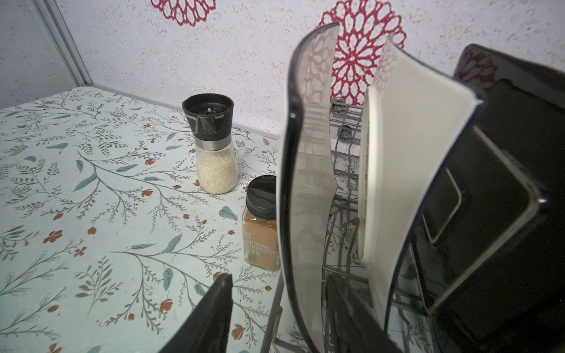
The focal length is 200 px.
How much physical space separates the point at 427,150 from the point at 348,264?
0.21 metres

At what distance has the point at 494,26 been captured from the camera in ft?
0.94

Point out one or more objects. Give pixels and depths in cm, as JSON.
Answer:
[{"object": "cinnamon jar", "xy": [261, 226], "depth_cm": 18.3}, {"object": "salt grinder", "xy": [214, 146], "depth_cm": 26.4}]

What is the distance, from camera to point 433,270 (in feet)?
0.60

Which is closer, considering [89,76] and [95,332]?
[95,332]

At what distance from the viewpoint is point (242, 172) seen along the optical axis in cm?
35.8

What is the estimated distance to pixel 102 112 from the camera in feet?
1.50

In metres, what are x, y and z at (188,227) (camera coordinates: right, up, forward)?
(-0.125, -0.071, 0.268)

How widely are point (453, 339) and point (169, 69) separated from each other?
64.9 cm

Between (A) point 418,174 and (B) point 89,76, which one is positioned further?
(B) point 89,76

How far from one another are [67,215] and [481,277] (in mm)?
436

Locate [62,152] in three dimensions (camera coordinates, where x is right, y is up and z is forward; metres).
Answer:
(-0.388, 0.032, 0.351)

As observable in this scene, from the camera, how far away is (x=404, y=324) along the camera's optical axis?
0.21 m

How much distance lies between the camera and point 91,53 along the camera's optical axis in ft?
1.79

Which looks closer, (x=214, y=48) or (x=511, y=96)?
(x=511, y=96)

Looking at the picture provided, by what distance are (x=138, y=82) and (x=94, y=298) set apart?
537 mm

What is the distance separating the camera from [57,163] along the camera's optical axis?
330mm

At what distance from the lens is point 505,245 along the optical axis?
11.1 centimetres
